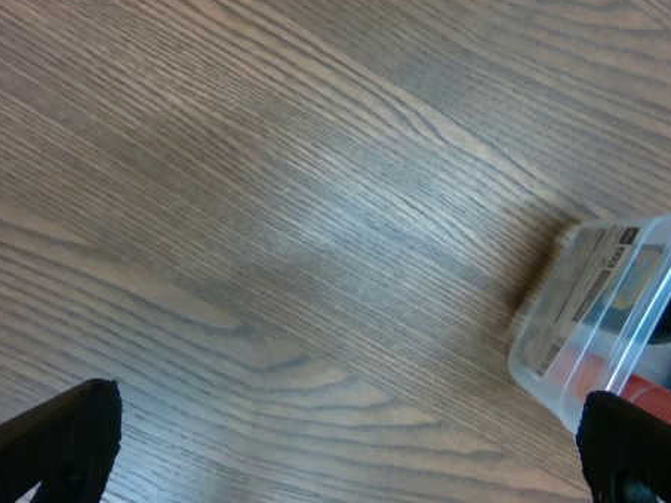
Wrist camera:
sideways offset of the container at column 602, row 296 from fingertips:
4.8 inches to the right
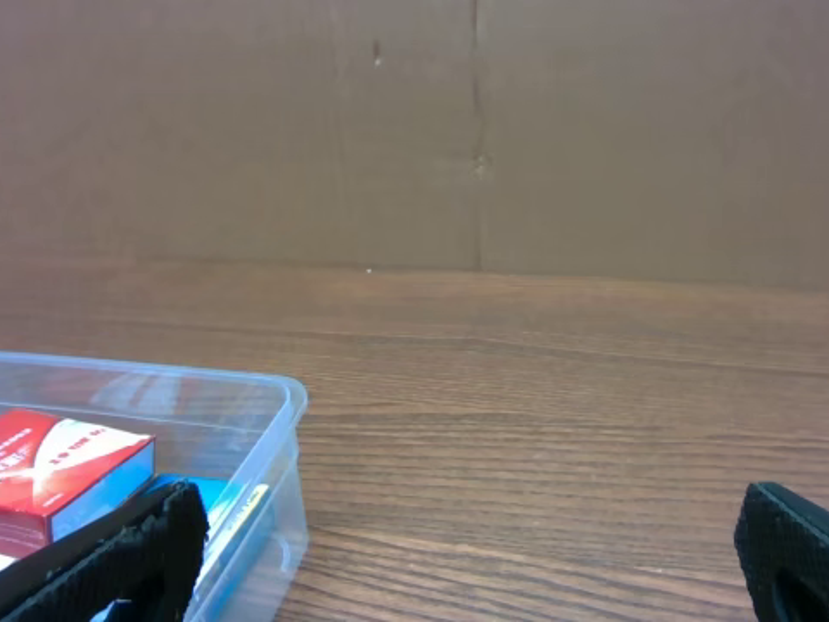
sideways offset of the red box at column 44, row 469 from fingertips:
7.8 inches to the left
